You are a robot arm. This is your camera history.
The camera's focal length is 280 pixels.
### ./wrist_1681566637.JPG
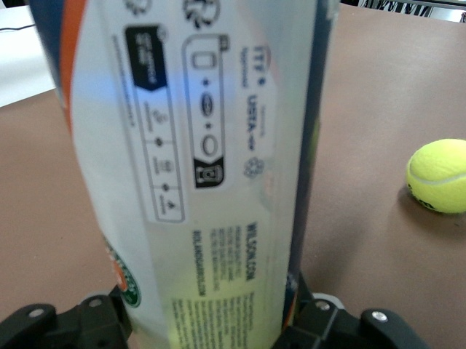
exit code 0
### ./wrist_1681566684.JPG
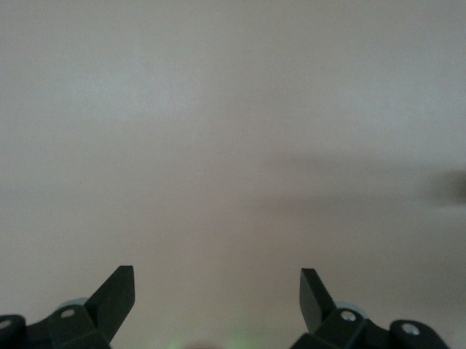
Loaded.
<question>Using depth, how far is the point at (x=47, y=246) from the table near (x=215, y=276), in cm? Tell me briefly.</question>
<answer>roughly 38.9 cm</answer>
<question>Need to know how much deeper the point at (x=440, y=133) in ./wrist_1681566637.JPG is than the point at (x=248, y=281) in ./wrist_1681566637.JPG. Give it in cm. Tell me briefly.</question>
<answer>Depth difference is 28.4 cm.</answer>
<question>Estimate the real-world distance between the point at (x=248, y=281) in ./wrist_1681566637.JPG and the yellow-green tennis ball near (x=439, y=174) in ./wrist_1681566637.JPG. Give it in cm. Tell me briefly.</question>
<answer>About 23.3 cm apart.</answer>
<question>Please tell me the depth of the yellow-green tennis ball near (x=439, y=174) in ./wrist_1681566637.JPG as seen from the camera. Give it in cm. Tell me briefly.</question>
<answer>It's about 24.0 cm away.</answer>
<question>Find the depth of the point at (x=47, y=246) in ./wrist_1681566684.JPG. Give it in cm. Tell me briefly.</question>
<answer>I'd say 63.6 cm.</answer>
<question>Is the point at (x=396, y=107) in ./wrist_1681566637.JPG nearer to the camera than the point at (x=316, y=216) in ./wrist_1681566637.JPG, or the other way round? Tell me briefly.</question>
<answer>The point at (x=316, y=216) in ./wrist_1681566637.JPG is nearer.</answer>
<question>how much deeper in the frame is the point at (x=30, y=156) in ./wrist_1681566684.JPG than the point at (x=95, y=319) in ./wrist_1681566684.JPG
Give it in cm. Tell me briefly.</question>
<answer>Roughly 48.0 cm farther from the camera.</answer>
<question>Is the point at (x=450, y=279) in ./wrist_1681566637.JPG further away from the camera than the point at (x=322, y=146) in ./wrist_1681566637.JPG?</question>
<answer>nope</answer>
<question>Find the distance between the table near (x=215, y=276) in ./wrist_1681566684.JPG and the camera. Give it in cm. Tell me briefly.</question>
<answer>65.8 cm, roughly.</answer>
